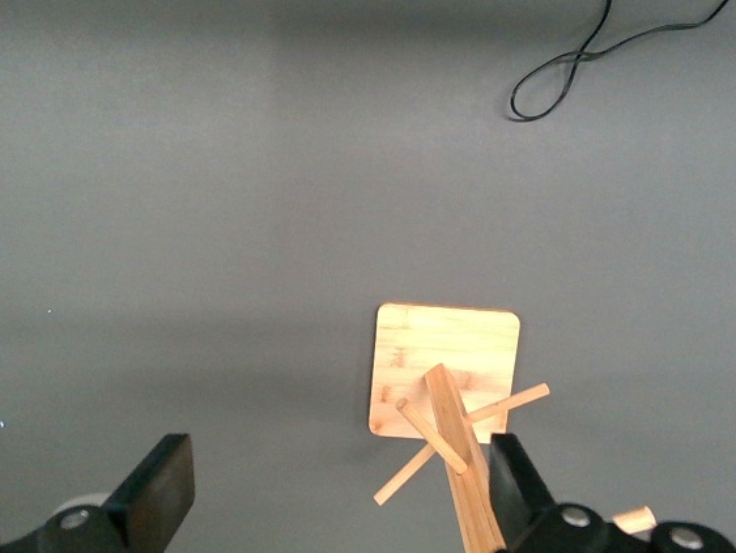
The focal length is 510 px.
Input: The wooden rack located at (454, 387): more than 30 centimetres from the lens or not? Yes or no?
Output: yes
Input: Measure how far point (586, 472) and the wooden rack located at (454, 387) are from each other. Give it in cm. A rough figure will do. Reply in plain English.
Output: Straight line: 23 centimetres.
Input: Find the distance between point (300, 335) and the camera. Give it in cm. A rough figure will do. Reply in plain English.
Output: It's roughly 58 centimetres from the lens.
Input: is point (586, 472) closer than 40 centimetres to the camera
Yes or no?
Output: no
